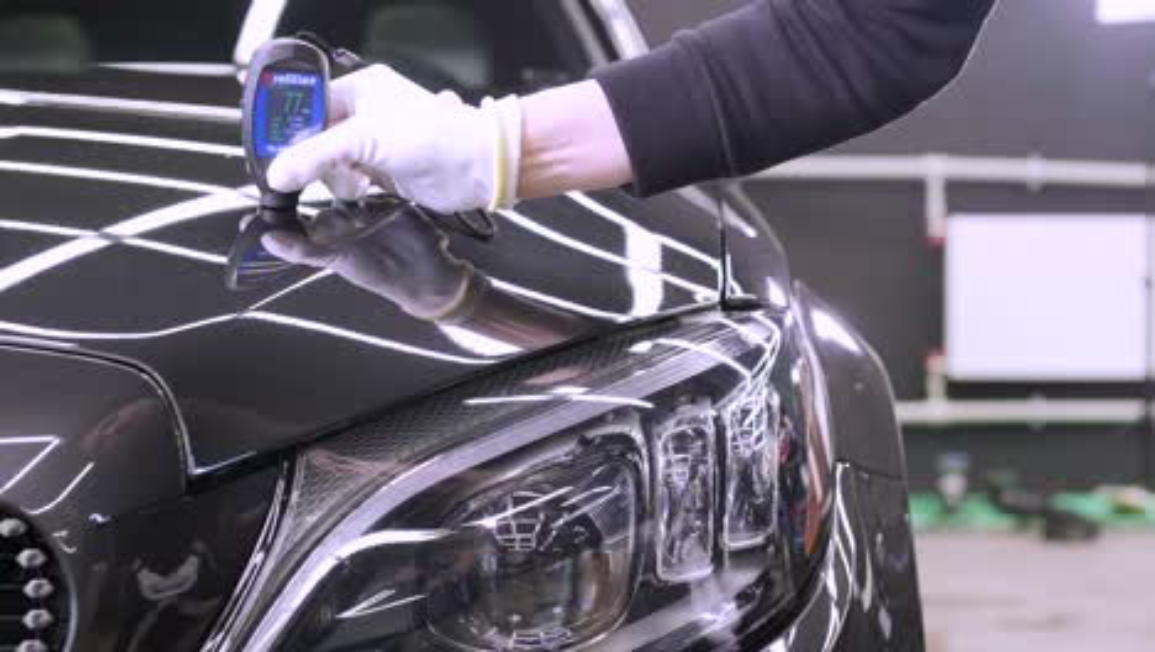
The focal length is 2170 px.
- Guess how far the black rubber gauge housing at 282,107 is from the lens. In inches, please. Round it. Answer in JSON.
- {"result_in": 49}
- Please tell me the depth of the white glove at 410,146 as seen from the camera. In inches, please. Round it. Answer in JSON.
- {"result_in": 47}
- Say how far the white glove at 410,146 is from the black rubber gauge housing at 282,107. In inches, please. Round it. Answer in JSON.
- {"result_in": 4}
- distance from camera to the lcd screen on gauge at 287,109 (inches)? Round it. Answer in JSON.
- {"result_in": 49}
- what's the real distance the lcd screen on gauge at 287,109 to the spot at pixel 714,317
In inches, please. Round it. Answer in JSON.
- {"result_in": 11}
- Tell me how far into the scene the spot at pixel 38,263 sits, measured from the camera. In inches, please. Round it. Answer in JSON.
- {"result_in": 42}
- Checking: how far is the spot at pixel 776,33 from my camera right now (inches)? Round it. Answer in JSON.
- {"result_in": 48}
